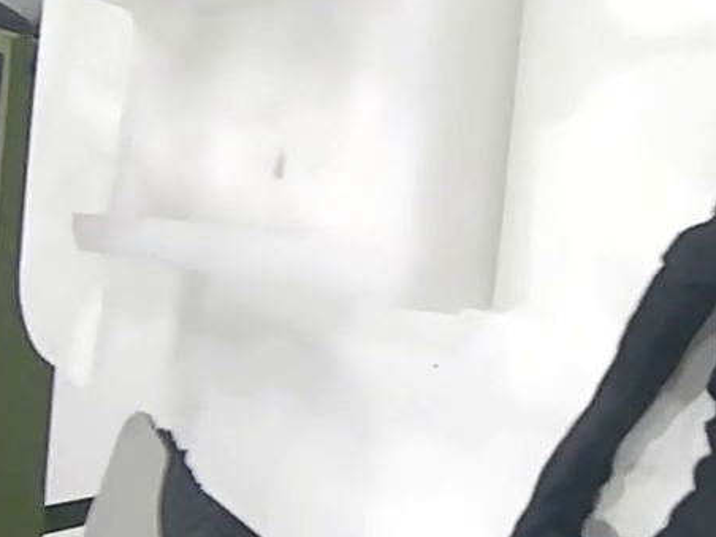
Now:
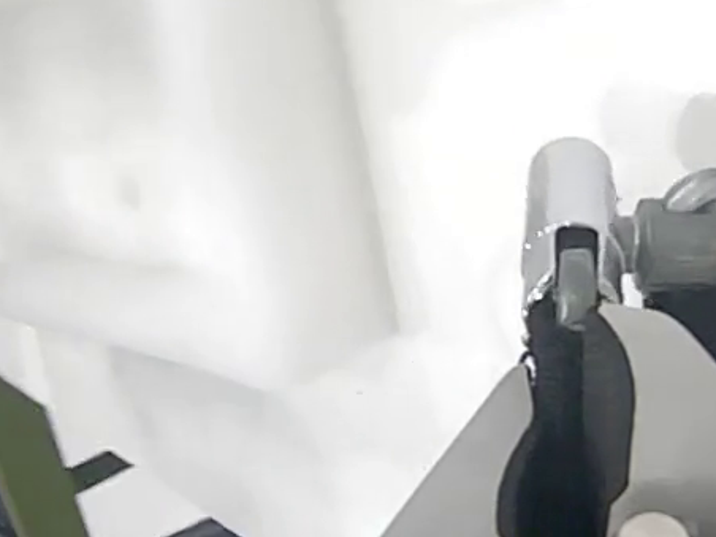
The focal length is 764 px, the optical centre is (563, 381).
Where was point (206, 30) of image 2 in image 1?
[433, 11]
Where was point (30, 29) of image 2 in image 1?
[236, 24]
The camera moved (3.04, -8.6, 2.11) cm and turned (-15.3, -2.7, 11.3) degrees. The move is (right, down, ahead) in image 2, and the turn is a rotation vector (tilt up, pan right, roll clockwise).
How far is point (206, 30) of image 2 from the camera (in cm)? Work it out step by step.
Same point in image 1: (433, 11)
Lens distortion: too large to triangulate
Depth by eye ≈ 19.5 cm
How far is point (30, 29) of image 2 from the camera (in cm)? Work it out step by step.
Same point in image 1: (236, 24)
Lens distortion: too large to triangulate
Depth by eye ≈ 28.5 cm
